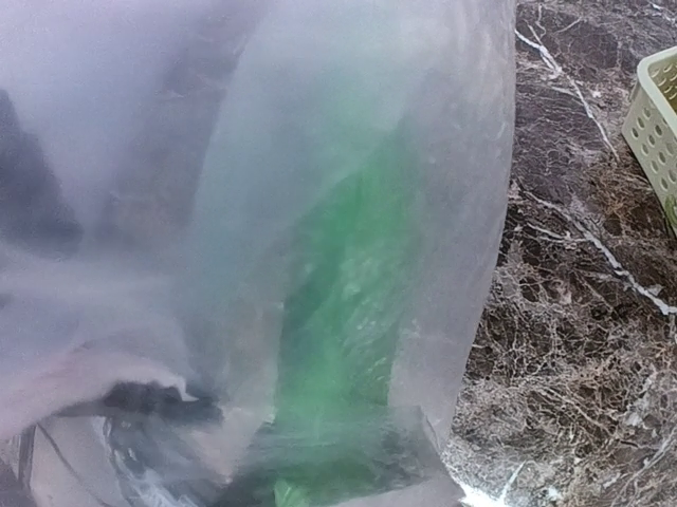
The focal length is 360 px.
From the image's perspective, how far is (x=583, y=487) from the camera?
182 mm

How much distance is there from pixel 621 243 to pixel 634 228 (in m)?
0.02

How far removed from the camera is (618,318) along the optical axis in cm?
20.0

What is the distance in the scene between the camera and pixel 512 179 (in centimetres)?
25.3

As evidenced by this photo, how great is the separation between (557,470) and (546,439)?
28mm

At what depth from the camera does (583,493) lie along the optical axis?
18.1 centimetres

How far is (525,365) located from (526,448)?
0.206ft

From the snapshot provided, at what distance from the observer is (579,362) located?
0.21 metres

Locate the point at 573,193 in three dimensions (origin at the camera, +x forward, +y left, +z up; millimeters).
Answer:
(230, -186, 46)

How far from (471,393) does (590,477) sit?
122 millimetres

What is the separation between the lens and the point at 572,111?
9.35 inches

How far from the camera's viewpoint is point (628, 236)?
20.5 cm

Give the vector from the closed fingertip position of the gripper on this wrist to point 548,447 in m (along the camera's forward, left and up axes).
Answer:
(0.109, -0.159, -0.088)

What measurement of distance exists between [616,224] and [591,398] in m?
0.13

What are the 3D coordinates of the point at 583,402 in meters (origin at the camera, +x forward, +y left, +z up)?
(0.199, -0.182, -0.106)

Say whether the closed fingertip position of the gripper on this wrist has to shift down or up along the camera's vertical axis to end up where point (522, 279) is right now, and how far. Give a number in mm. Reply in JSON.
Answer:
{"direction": "up", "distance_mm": 34}

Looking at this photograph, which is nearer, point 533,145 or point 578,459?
point 578,459

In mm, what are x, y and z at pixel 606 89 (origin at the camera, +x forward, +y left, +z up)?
(225, -239, 142)

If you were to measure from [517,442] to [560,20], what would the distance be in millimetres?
375

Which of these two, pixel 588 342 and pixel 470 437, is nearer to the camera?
pixel 588 342

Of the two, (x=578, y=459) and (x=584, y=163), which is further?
(x=584, y=163)

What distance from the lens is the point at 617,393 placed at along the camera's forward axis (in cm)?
18.9

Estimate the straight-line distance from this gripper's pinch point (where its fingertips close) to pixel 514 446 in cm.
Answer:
20.1

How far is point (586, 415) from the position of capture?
0.20 m
